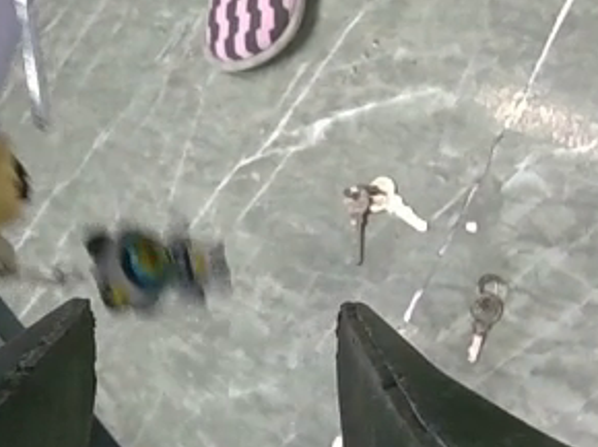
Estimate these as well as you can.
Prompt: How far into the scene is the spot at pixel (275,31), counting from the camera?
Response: Somewhere near 50.6 cm.

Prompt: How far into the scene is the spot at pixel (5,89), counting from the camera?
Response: Somewhere near 75.7 cm.

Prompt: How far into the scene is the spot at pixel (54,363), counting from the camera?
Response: Somewhere near 11.4 cm.

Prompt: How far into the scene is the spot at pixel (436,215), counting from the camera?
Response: Somewhere near 43.2 cm.

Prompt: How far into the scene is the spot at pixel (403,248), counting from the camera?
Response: Somewhere near 44.1 cm.

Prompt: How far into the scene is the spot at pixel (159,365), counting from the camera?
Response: Somewhere near 55.3 cm.

